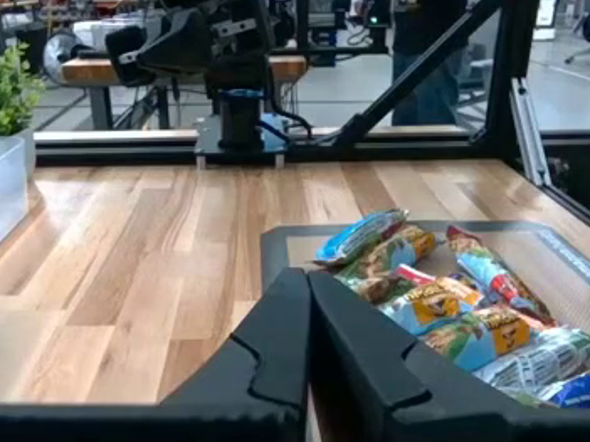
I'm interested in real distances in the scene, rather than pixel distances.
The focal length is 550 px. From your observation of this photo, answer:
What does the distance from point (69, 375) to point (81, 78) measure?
1.274 m

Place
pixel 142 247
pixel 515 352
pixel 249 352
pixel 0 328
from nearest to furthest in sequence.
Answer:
pixel 249 352, pixel 515 352, pixel 0 328, pixel 142 247

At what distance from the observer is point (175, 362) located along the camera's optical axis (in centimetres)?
37.5

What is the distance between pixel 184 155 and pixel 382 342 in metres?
0.706

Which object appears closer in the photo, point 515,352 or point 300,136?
point 515,352

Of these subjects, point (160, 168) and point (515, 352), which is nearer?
point (515, 352)

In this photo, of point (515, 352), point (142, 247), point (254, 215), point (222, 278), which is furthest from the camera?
point (254, 215)

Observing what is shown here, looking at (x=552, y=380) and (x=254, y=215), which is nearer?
(x=552, y=380)

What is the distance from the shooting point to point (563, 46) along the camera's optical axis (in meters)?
3.871

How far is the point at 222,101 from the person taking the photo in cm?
72.3

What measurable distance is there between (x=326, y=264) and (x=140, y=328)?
16.6 cm

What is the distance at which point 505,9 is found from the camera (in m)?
0.671

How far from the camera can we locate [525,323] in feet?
1.208

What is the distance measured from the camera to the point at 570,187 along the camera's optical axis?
726 mm

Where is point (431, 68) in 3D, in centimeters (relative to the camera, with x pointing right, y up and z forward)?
(17.3, 19.7, 70.2)

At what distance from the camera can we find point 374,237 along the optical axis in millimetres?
498

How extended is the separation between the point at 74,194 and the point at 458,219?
0.452 m

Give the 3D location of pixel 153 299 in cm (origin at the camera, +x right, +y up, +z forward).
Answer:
(-11.7, -6.5, 44.6)

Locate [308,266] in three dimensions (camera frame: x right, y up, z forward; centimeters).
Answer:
(1.1, -4.1, 49.6)

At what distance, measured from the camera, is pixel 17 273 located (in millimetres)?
481

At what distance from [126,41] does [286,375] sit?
58.4 cm

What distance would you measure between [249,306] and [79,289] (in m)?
0.148

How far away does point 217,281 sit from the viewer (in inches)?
18.79
